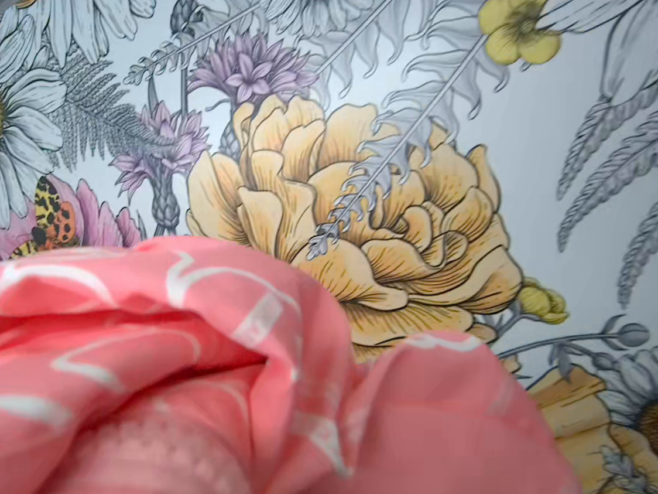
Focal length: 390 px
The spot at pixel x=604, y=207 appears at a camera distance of 411 millimetres.
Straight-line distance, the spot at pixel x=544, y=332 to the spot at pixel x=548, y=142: 162 millimetres.
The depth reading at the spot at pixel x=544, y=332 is 431 millimetres.
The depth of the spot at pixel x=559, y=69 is 401 millimetres.
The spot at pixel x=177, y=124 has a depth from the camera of 442 millimetres.
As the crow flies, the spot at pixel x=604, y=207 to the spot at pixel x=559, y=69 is 117 millimetres.
